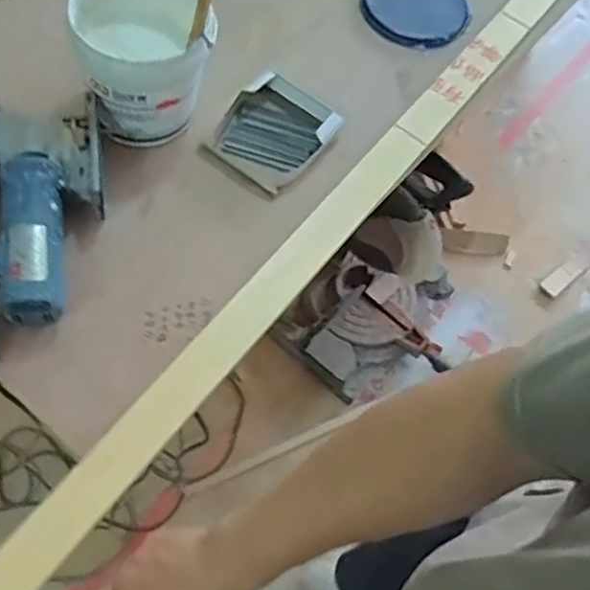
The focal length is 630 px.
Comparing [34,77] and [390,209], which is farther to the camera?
[390,209]

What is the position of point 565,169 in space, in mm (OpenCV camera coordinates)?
(722, -341, 1913)

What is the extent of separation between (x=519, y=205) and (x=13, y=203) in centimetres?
146.2

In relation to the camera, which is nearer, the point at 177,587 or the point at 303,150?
the point at 177,587

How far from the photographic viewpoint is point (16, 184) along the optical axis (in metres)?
0.642

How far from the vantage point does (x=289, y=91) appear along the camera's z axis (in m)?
0.840

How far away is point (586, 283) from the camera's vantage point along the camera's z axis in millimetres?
1813

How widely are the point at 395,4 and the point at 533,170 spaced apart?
1054mm

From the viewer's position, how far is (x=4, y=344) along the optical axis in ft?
2.054

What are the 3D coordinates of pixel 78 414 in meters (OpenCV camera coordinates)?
(-0.222, 0.121, 0.613)

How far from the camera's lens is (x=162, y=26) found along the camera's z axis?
2.455 ft

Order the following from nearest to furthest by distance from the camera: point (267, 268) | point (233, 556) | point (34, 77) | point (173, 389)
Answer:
1. point (233, 556)
2. point (173, 389)
3. point (267, 268)
4. point (34, 77)

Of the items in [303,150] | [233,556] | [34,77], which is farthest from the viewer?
[34,77]

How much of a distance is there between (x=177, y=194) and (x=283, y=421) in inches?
33.25

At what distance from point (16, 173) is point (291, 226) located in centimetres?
31.8

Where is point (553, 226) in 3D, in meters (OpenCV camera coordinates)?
(0.666, -0.177, 1.837)

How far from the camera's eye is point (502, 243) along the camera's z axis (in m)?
1.780

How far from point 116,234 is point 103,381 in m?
0.181

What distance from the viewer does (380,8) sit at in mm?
945

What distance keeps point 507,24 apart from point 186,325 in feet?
2.248

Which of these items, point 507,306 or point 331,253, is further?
point 507,306

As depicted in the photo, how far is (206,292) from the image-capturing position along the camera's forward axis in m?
0.713

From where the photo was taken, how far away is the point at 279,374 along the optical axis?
1.466 metres
